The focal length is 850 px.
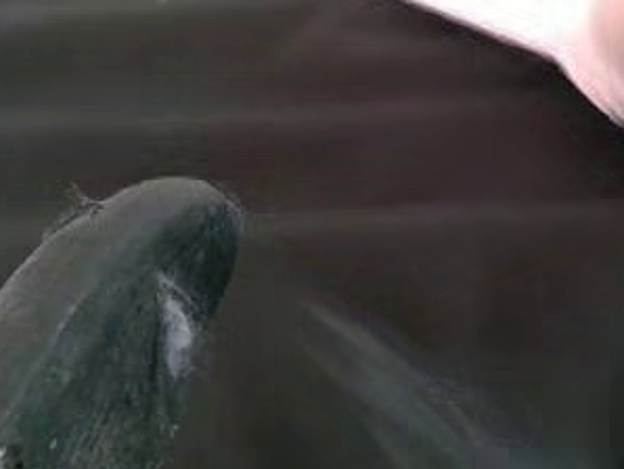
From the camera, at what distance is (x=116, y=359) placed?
0.237 ft

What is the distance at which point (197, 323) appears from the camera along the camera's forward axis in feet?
0.302

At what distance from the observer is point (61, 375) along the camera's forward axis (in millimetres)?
66

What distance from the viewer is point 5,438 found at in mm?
62

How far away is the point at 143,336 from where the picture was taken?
0.252ft
